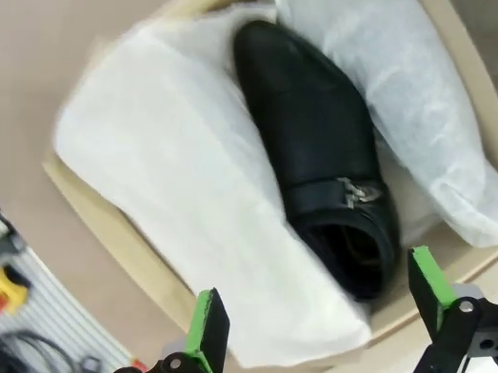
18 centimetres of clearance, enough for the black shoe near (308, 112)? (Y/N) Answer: Y
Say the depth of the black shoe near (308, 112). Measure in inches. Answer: That's 10.7 inches.
